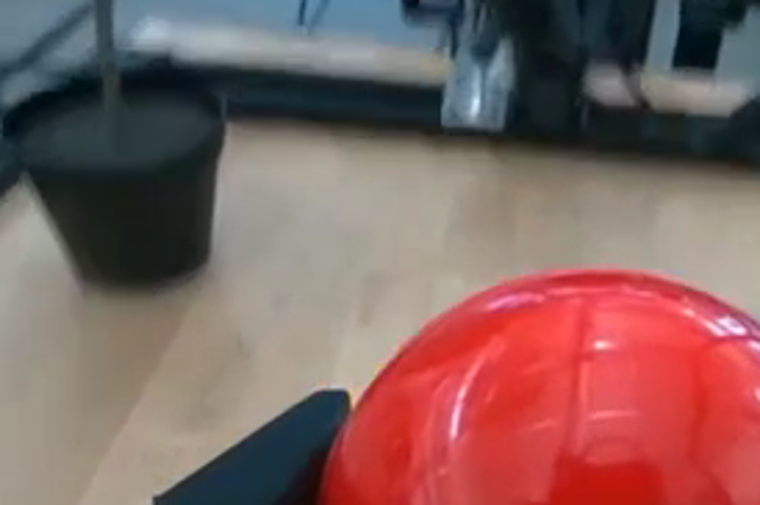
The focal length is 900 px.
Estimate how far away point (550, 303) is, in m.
0.082
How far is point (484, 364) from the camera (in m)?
0.077
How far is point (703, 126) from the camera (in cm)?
72.9
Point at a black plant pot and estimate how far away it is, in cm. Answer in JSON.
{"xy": [123, 165], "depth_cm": 46.2}
